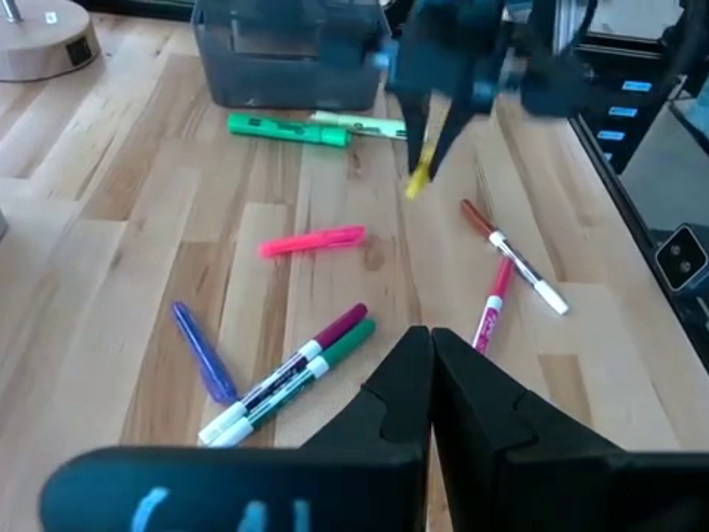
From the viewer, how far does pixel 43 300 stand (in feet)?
1.12

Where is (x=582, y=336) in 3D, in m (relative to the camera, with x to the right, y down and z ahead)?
(0.175, 0.054, 0.352)

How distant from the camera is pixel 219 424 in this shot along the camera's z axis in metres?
0.28

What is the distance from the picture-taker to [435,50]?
275 mm

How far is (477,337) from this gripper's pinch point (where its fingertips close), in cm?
24.2

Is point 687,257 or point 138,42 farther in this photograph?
point 138,42

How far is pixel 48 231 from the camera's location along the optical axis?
0.39m

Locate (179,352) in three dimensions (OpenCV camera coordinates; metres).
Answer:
(-0.114, 0.057, 0.322)

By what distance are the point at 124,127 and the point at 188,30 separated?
0.23 meters

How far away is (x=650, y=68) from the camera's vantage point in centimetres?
68.3

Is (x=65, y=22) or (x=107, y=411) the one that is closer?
(x=107, y=411)

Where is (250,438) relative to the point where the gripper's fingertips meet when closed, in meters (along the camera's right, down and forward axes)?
(-0.080, 0.082, 0.179)

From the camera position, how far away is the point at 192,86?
0.54m

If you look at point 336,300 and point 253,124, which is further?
point 253,124

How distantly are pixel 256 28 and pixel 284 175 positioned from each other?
0.28 m

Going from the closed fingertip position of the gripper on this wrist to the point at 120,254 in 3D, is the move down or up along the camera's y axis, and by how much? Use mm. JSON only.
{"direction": "up", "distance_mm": 28}

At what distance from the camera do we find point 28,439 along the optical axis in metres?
0.28

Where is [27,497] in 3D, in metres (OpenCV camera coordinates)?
(-0.169, 0.120, 0.260)

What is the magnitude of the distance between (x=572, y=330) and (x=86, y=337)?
0.34 metres

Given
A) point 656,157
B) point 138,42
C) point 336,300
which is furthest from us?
point 656,157

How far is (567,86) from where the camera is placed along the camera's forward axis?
0.30m

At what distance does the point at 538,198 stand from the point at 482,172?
0.06 meters

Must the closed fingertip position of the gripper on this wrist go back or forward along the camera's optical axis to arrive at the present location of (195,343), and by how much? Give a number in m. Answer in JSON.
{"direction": "forward", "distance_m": 0.211}

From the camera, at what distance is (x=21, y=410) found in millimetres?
290

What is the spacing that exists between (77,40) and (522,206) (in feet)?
1.63

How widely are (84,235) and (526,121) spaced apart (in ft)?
1.54

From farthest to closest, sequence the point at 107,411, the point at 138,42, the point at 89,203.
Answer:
1. the point at 138,42
2. the point at 89,203
3. the point at 107,411
